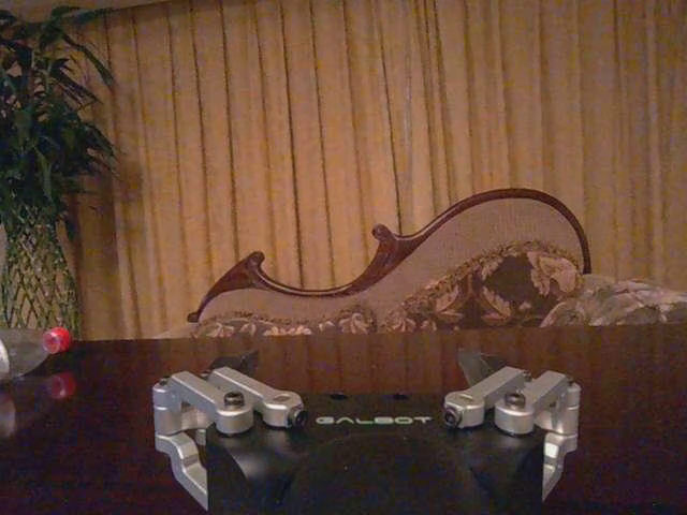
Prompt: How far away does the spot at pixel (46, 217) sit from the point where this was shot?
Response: Its depth is about 75 inches.

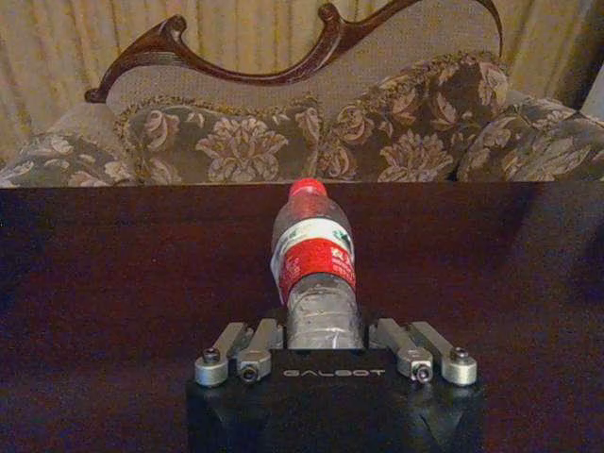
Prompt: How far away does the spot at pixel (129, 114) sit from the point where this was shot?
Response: Its depth is about 47 inches.

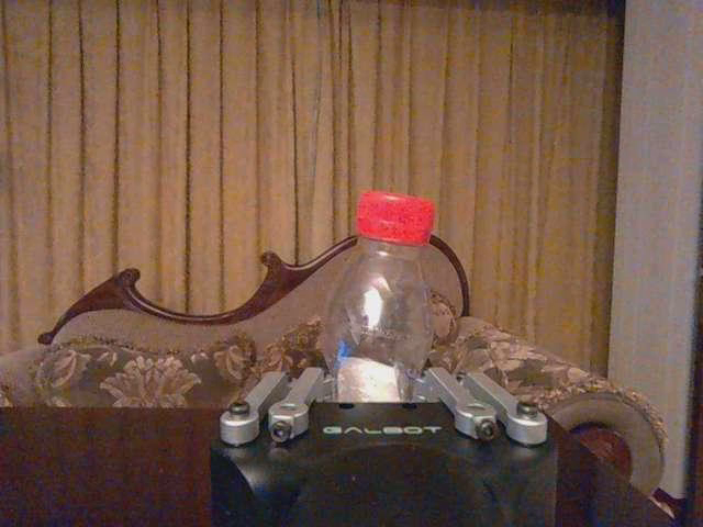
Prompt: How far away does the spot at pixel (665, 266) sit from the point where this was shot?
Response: Its depth is about 64 inches.

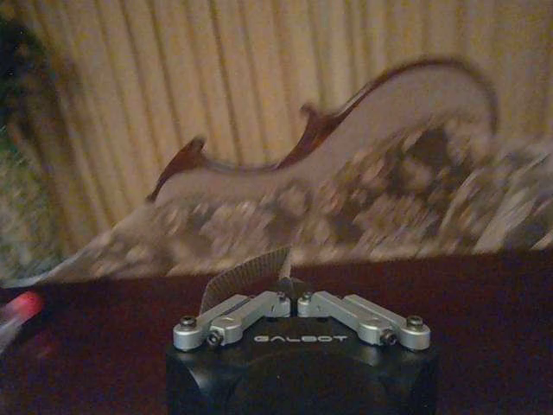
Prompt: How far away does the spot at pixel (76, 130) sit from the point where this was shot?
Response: Its depth is about 89 inches.

